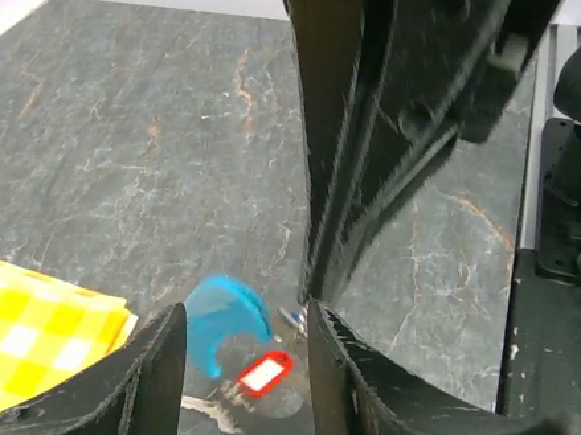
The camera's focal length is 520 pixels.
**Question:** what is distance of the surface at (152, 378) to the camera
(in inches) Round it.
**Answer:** 4

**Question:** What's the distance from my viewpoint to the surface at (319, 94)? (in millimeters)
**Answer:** 145

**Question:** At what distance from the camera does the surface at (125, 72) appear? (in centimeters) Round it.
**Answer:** 64

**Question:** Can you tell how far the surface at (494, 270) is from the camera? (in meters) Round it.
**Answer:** 0.41

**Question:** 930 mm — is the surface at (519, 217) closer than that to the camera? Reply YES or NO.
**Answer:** YES

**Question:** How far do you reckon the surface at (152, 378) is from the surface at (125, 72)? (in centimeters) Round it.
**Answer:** 61

